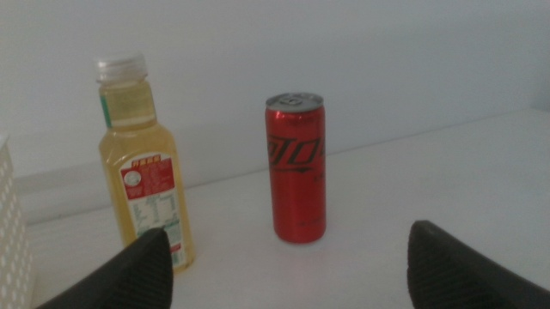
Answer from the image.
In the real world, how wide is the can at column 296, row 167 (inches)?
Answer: It's about 2.1 in across.
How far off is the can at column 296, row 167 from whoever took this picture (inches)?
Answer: 14.1 in from the camera.
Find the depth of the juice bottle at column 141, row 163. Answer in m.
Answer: It's 0.318 m away.
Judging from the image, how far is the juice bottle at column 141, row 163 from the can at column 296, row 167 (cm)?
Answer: About 13.5 cm, straight-line.
